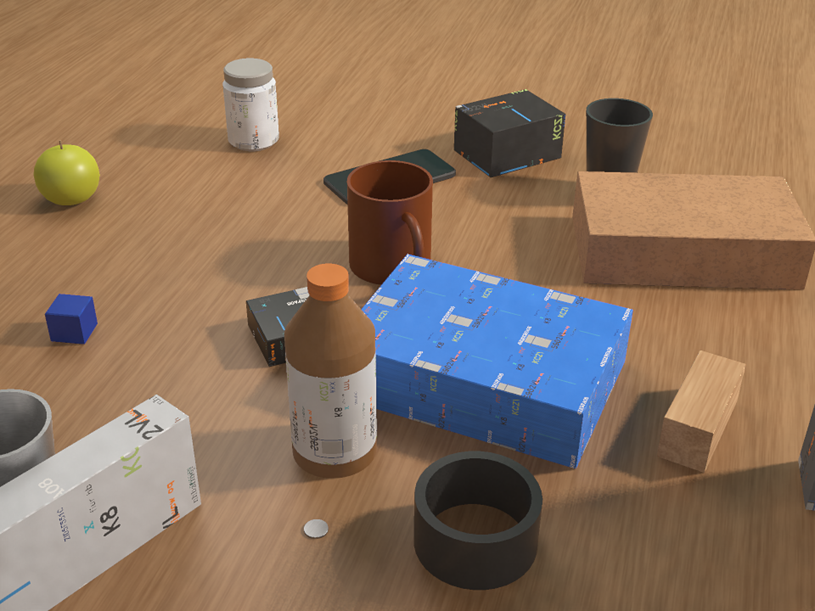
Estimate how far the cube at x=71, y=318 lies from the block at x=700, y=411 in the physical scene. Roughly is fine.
about 553 mm

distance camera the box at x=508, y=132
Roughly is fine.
about 1236 mm

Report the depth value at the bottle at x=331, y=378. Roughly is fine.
about 792 mm

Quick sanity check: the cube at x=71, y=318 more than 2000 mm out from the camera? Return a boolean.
false

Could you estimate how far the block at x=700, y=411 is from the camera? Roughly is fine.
about 856 mm

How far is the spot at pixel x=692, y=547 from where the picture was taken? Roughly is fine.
about 794 mm

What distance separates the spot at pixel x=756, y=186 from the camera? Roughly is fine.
about 1127 mm

